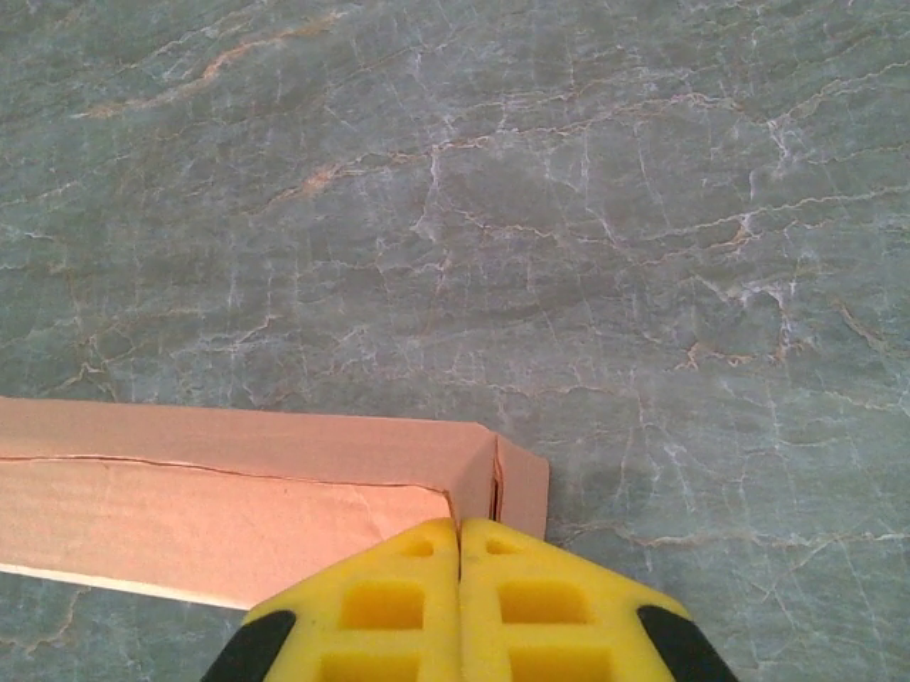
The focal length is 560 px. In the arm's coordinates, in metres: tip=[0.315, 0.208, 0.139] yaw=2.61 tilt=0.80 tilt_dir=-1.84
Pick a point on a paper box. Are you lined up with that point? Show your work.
Paper box: pixel (219, 507)
Going straight down, the gripper lands at: (550, 529)
Offset right in the image ≈ -0.057 m
Offset up in the image ≈ 0.006 m
Image right, in the arm's axes = (cos(yaw), sin(yaw)) = (cos(2.61), sin(2.61)) = (-0.862, 0.507)
Image up, in the arm's axes = (-sin(yaw), cos(yaw)) = (-0.507, -0.862)
Move = offset right * image right + offset up * image up = -0.057 * (-0.862, 0.507) + 0.006 * (-0.507, -0.862) = (0.046, -0.034) m
New position = tip + move = (0.315, 0.208) + (0.046, -0.034) = (0.361, 0.174) m
Distance to move = sqrt(0.046^2 + (-0.034)^2) = 0.057 m
Lined up (within 0.02 m)? 0.057 >= 0.02, so no
